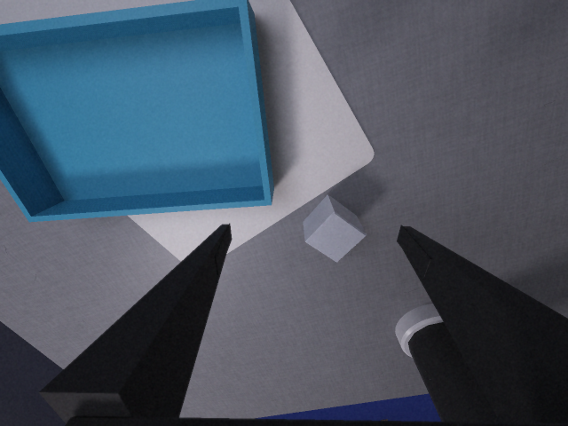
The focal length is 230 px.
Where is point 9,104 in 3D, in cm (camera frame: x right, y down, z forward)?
(-23.0, -9.1, 19.5)

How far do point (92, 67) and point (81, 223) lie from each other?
160 mm

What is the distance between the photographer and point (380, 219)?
0.243 m

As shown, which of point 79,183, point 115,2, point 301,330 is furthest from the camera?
point 301,330

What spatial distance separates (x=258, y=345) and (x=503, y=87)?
39.7cm

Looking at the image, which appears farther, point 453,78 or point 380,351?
point 380,351

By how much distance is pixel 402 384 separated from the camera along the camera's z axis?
1.257 ft

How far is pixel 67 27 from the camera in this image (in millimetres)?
143

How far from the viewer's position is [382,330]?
1.059ft

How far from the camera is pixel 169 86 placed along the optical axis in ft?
0.612

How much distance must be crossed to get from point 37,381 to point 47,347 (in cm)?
21.9

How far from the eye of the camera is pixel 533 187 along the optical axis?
224 millimetres

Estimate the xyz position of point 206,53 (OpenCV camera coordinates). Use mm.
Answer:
(-59, -120, 176)

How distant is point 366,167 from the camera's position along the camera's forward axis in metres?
0.218

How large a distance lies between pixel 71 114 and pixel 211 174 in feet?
0.406

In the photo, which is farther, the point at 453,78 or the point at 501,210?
the point at 501,210

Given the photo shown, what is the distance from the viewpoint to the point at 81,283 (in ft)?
0.964
